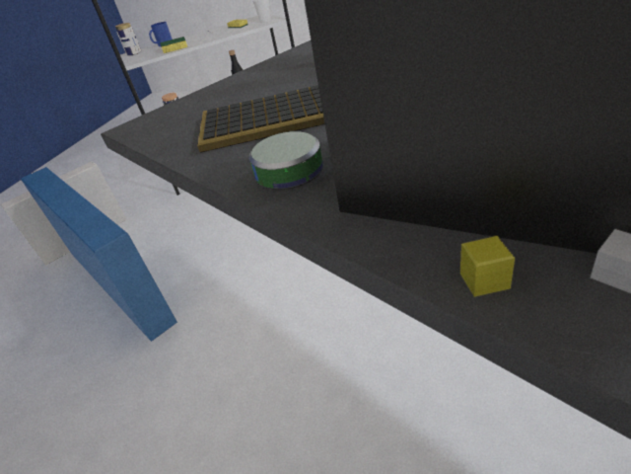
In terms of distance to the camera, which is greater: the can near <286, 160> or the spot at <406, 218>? The can near <286, 160>.
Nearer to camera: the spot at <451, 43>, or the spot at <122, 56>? The spot at <451, 43>.
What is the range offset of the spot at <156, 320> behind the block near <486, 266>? 114.4 cm.
